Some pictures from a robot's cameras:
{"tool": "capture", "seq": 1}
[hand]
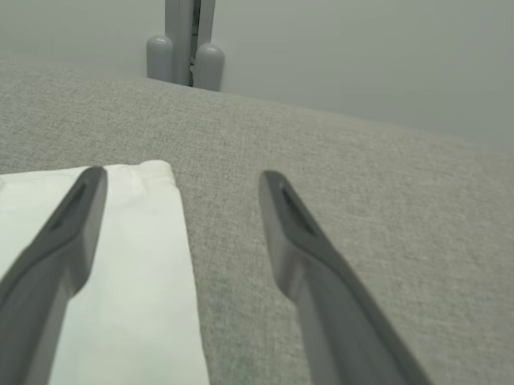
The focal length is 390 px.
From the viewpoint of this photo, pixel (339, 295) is 8 cm away.
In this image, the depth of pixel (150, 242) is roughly 15 cm.
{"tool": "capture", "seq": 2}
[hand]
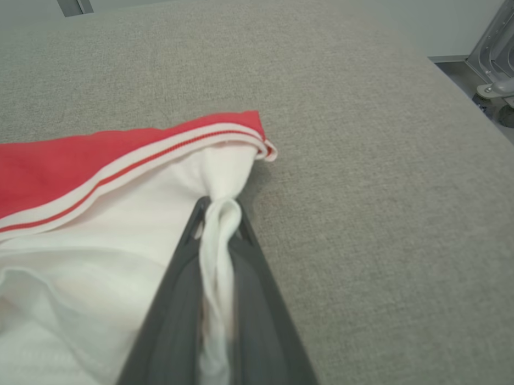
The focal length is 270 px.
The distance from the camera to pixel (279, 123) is 18 cm.
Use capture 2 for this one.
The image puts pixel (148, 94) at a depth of 19 cm.
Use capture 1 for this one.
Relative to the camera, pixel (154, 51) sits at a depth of 50 cm.
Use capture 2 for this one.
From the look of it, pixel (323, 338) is 12 cm from the camera.
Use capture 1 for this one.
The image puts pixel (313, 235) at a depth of 9 cm.
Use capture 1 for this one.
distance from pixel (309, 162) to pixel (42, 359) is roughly 17 cm
